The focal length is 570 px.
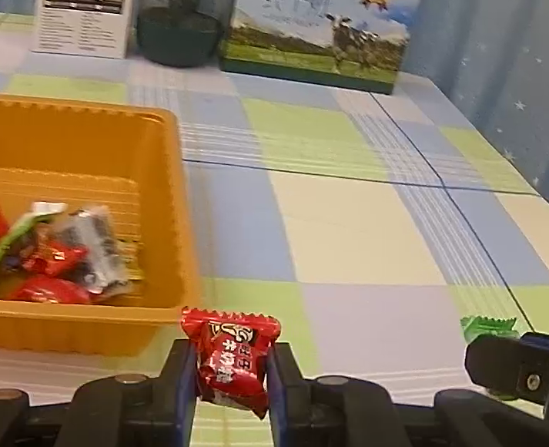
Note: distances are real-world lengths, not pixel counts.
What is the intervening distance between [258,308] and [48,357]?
16.3cm

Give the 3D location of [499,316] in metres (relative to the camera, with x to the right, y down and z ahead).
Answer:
(0.206, 0.085, 0.494)

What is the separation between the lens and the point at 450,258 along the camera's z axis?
551 mm

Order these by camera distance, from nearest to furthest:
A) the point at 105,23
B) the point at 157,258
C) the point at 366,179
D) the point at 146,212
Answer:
1. the point at 157,258
2. the point at 146,212
3. the point at 366,179
4. the point at 105,23

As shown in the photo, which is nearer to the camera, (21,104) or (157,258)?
(157,258)

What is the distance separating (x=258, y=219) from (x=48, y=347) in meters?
0.245

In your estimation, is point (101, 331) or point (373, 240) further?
point (373, 240)

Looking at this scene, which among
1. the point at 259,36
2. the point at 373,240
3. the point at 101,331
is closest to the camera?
the point at 101,331

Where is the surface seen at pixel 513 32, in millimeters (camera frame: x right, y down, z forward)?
(463, -362, 996)

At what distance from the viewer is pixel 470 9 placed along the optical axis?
986mm

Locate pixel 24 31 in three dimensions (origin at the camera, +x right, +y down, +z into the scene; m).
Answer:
(-0.382, -0.296, 0.789)

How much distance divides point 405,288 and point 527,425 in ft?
1.386

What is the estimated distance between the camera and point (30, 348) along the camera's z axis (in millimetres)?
338

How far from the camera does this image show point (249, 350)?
0.145 meters

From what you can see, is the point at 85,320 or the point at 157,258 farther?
the point at 157,258

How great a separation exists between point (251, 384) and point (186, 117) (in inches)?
21.96

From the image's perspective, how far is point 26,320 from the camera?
0.303m

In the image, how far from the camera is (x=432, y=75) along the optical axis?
3.501 ft

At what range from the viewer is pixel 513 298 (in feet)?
1.713

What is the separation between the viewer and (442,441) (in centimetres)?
8.8

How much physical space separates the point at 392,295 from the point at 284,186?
0.170m

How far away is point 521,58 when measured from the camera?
1.023 m

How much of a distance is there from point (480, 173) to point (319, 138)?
0.222 metres
